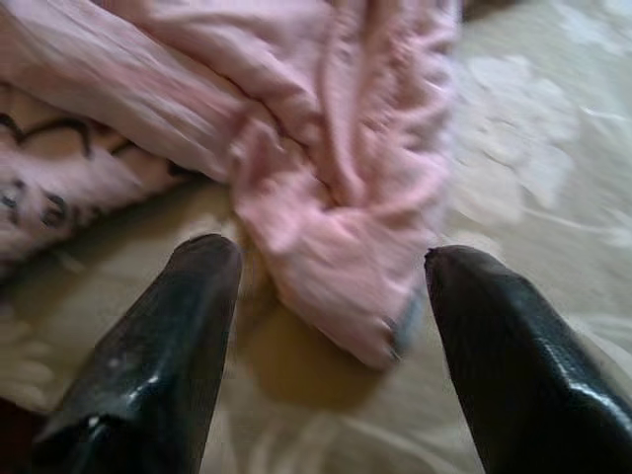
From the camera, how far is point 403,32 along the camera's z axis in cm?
17.3

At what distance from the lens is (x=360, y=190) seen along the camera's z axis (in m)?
0.164

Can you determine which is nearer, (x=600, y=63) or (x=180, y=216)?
(x=180, y=216)

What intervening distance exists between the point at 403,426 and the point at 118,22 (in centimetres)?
20.4

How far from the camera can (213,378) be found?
7.7 cm

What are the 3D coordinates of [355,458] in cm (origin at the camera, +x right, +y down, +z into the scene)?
(1.8, 9.6, 16.7)

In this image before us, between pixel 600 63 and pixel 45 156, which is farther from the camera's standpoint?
pixel 600 63

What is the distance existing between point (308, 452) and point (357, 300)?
2.95 inches

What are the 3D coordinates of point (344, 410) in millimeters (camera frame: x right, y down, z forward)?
(13, 76, 168)

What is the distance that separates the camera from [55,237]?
165 millimetres

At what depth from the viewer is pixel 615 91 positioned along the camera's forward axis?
23.5 cm

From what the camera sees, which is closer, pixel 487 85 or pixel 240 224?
pixel 240 224

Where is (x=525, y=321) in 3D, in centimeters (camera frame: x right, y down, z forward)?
(3.4, 1.4, 6.3)

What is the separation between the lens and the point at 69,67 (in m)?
0.152

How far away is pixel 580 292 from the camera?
182mm

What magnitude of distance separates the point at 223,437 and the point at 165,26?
18.0 centimetres

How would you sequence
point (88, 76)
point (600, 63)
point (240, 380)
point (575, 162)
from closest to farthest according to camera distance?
point (88, 76)
point (240, 380)
point (575, 162)
point (600, 63)

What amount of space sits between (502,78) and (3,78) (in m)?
0.252

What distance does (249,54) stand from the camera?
167 millimetres

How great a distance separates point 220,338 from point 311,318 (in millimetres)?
80

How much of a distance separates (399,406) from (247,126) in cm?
13.8

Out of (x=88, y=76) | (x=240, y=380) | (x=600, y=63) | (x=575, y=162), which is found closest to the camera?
(x=88, y=76)

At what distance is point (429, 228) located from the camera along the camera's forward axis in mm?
165
